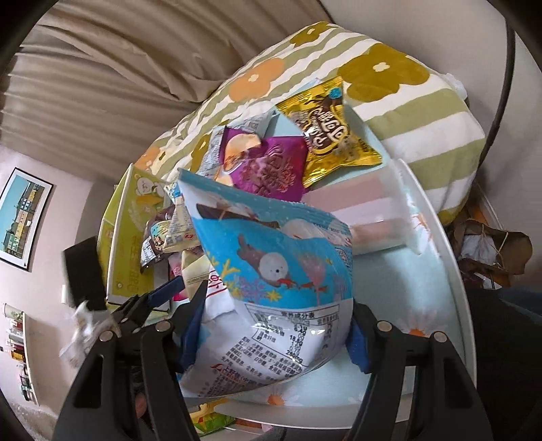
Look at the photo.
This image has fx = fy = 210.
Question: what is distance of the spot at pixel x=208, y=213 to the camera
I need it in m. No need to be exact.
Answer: Roughly 0.07 m.

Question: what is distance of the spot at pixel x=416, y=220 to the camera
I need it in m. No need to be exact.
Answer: Roughly 0.14 m.

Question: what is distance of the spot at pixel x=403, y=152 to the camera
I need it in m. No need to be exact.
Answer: Roughly 0.36 m.

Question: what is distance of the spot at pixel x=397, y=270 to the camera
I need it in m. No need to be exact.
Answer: Roughly 0.15 m.

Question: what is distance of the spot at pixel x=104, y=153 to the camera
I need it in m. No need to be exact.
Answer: Roughly 1.18 m.

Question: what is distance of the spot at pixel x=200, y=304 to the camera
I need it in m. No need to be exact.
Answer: Roughly 0.09 m.

